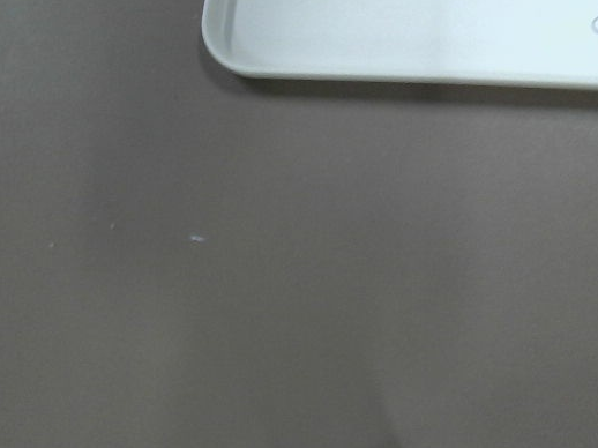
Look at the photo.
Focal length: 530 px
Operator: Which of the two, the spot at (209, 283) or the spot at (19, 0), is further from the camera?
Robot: the spot at (19, 0)
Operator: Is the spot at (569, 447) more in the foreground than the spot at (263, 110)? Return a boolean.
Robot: true
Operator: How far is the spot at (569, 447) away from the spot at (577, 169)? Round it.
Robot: 14 centimetres
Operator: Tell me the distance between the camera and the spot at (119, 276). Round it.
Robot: 30 centimetres
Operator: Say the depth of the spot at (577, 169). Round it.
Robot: 28 centimetres
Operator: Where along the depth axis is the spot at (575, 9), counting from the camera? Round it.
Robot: 29 centimetres
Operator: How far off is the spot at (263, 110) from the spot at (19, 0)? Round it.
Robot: 18 centimetres
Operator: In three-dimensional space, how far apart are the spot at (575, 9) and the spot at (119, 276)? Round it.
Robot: 29 centimetres
